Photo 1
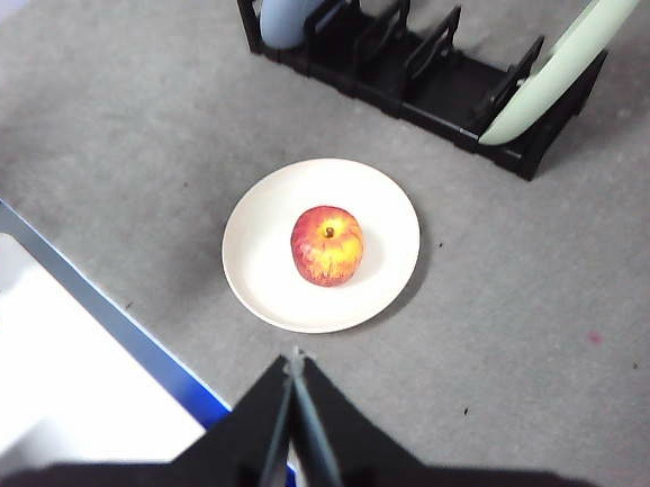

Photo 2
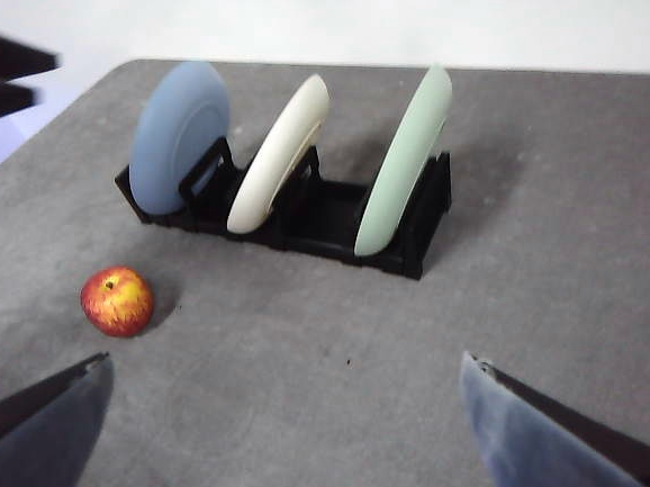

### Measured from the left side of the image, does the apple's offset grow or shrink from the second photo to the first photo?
Grow

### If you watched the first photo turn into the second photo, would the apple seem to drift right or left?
Left

